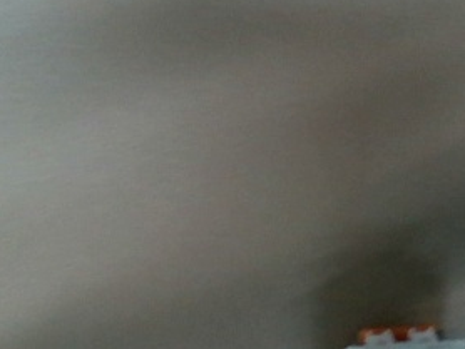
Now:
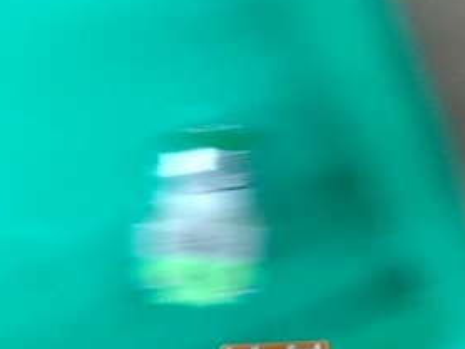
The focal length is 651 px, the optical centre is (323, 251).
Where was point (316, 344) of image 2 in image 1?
moved
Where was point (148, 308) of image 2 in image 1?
out of view
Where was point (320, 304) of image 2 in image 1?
out of view
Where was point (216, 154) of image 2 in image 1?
out of view
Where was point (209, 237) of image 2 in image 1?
out of view
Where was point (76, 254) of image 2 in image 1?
out of view
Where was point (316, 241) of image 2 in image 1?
out of view
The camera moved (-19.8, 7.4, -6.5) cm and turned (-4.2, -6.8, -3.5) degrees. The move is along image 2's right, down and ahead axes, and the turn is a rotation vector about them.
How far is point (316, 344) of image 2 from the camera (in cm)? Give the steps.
Match in image 1: it moved, so can't triangulate
Estimated depth ≈ 13.9 cm
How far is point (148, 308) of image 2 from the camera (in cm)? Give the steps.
Match in image 1: out of view, so can't triangulate
Estimated depth ≈ 29.0 cm
